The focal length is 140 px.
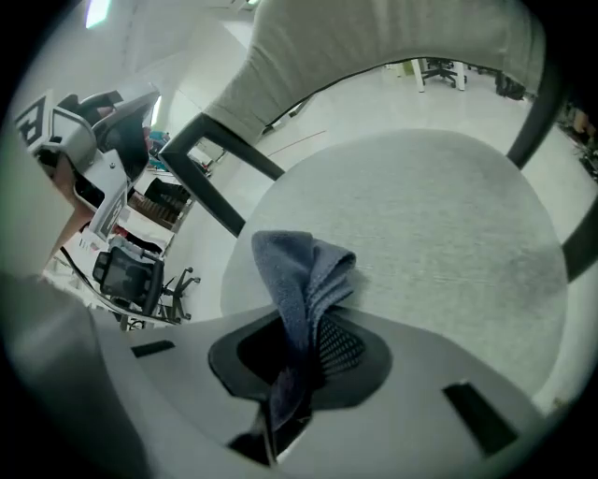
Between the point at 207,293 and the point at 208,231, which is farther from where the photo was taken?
the point at 208,231

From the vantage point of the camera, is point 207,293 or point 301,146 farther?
point 301,146

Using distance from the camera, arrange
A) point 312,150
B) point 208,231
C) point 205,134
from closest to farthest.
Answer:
point 205,134 < point 312,150 < point 208,231

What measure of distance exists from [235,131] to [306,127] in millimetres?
1885

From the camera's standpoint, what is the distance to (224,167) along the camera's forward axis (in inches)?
90.01

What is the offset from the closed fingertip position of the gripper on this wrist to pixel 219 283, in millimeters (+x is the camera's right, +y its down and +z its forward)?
(-704, 354, 919)

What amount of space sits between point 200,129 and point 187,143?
3.4cm

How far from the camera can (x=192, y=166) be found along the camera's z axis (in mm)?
179

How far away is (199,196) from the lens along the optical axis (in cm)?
19.9

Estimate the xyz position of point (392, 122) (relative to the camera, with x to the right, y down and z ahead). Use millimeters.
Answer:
(714, -913, 832)

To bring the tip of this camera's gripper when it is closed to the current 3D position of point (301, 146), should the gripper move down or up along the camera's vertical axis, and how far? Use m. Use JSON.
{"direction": "up", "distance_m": 1.029}

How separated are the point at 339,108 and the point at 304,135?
62.1 cm

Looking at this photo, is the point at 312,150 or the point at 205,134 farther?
the point at 312,150

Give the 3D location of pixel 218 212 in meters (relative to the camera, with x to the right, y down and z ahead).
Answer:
(-0.155, -0.040, 0.226)

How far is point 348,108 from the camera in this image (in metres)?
1.316

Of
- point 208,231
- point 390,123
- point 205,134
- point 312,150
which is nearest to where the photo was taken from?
point 205,134

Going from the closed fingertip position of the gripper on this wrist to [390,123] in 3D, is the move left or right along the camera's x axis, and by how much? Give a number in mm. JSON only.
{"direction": "right", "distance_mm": 692}

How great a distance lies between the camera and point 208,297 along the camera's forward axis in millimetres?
1018

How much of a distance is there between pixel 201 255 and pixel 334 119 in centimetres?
223.4

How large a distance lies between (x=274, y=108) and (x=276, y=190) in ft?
0.583

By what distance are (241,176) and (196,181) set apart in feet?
7.261

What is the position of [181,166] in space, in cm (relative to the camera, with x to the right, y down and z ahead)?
(-19.6, -10.9, 16.7)

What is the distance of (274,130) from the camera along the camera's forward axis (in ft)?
7.909

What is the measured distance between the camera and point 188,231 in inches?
69.21

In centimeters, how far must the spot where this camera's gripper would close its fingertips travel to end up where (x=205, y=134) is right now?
29.2

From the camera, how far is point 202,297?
3.525ft

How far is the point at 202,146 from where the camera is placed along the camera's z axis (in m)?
2.829
